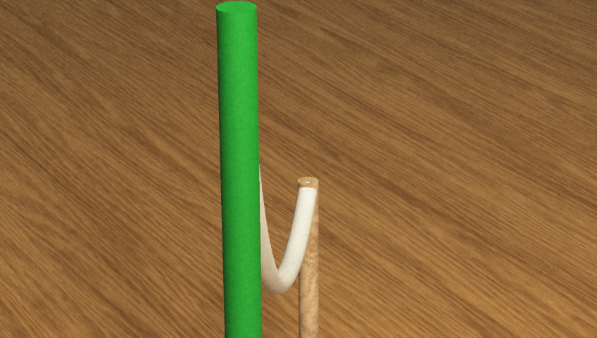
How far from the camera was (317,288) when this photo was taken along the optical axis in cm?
109.5

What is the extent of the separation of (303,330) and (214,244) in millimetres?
327

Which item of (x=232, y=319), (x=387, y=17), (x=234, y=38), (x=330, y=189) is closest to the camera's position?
(x=234, y=38)

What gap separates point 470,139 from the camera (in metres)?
1.63

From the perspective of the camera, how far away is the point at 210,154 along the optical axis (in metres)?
1.60

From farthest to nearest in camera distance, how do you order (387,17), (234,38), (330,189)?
(387,17), (330,189), (234,38)

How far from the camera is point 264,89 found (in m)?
1.76

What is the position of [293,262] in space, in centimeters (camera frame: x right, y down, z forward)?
(-0.3, 5.5, 99.9)

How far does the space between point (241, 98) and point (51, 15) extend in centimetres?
124.4

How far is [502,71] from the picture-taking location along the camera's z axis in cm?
180.9

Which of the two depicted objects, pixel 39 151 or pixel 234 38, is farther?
pixel 39 151

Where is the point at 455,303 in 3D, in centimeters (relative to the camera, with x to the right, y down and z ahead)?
(12.1, 10.5, 131.8)

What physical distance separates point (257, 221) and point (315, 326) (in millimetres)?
295

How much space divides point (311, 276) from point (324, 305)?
0.761 ft

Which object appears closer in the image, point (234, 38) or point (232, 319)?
point (234, 38)

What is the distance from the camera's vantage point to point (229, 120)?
2.611 feet

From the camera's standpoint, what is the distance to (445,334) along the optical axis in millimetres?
1272

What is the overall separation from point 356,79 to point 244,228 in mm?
984

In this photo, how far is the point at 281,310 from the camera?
51.55 inches

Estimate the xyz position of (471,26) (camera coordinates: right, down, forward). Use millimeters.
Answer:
(198, -164, 1951)

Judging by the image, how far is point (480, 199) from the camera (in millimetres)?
1501

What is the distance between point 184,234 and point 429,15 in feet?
2.13
